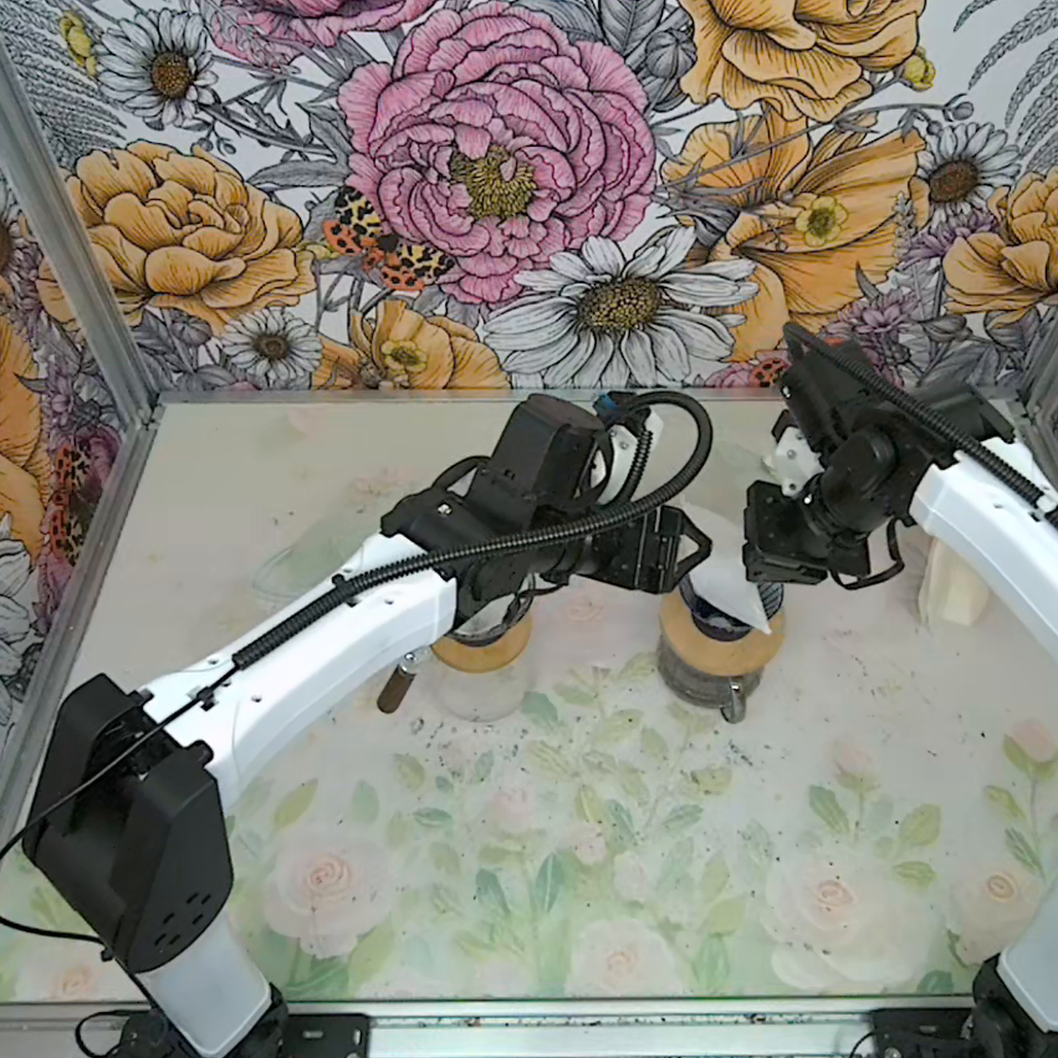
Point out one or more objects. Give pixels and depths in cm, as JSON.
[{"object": "smoked grey glass carafe", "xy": [699, 688], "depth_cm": 94.0}, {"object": "clear glass carafe brown handle", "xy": [474, 695], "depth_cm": 96.0}]
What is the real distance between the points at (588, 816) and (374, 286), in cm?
65.9
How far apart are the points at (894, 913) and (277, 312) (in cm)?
94.3
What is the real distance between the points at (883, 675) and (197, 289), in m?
0.906
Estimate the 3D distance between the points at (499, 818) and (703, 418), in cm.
46.2
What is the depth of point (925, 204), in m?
1.067
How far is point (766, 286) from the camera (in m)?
1.154
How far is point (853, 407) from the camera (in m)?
0.654
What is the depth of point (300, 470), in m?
1.166
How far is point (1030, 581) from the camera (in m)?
0.524
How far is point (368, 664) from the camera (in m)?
0.544
